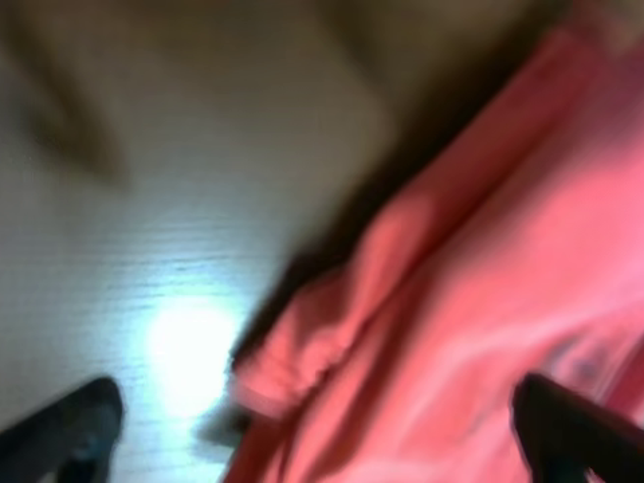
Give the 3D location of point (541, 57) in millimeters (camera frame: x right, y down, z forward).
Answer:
(83, -70, 165)

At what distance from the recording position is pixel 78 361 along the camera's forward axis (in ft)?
0.487

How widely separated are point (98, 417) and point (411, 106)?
0.439 feet

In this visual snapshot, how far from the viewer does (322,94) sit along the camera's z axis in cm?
14.4

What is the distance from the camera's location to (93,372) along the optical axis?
5.96 inches

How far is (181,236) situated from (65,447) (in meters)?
0.080

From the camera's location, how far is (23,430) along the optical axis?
66mm

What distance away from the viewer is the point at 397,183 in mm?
166

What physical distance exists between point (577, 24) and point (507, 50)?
0.033 m

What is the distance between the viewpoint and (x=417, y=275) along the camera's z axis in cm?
14.2

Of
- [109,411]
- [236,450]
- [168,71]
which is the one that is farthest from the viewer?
[236,450]

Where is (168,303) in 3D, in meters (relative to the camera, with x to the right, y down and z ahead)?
(-0.054, 0.022, 0.152)

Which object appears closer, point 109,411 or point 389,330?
point 109,411

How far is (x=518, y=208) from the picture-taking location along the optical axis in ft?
0.443

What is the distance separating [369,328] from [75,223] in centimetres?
9.8

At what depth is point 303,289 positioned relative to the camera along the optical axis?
0.168 metres

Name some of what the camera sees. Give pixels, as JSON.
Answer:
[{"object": "shirt", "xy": [530, 230]}]

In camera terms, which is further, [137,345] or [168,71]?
[137,345]
